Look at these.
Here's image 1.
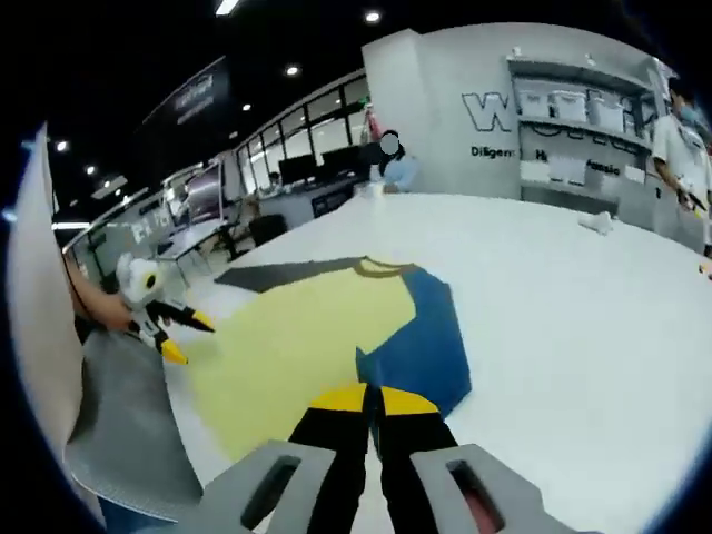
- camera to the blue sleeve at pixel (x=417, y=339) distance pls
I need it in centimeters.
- Approximately 28.6 centimetres.
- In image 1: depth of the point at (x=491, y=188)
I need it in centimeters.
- Roughly 224.8 centimetres.
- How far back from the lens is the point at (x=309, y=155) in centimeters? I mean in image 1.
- That's 291.7 centimetres.
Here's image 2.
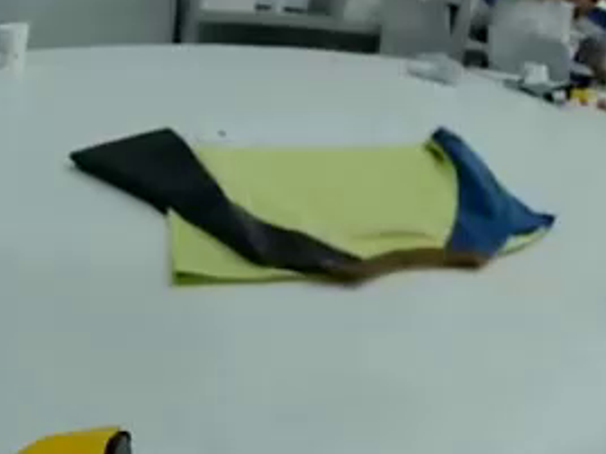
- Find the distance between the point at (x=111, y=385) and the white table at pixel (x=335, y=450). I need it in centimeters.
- Around 13.0 centimetres.
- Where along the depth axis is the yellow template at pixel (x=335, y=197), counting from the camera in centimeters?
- 46.4 centimetres, roughly.
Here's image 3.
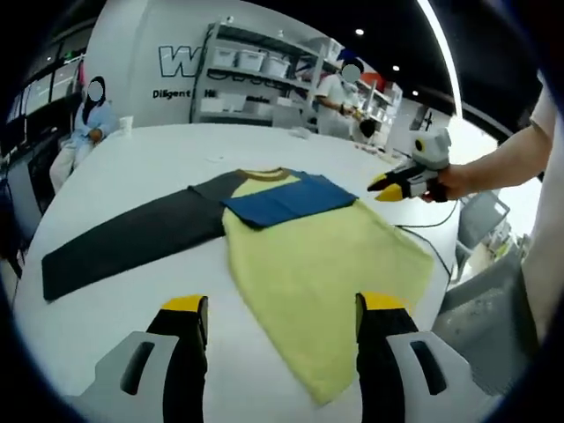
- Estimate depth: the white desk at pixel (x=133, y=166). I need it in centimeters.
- Approximately 34.4 centimetres.
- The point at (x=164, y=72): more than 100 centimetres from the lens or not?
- Yes
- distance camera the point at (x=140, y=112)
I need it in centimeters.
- Roughly 159.4 centimetres.
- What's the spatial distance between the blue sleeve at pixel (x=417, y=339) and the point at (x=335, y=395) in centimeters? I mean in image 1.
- Roughly 20.7 centimetres in a straight line.
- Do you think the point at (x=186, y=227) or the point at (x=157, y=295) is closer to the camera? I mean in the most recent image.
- It's the point at (x=157, y=295).
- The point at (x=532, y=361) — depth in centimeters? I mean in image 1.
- Estimated at 22.4 centimetres.
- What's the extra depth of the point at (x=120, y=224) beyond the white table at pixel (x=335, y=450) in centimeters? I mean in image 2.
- That's about 15.8 centimetres.
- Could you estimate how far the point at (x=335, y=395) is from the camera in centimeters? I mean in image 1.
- The point at (x=335, y=395) sits about 9.4 centimetres away.
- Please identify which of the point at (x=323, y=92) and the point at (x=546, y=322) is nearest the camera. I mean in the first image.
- The point at (x=546, y=322).
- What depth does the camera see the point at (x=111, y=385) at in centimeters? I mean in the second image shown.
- Depth: 25.0 centimetres.
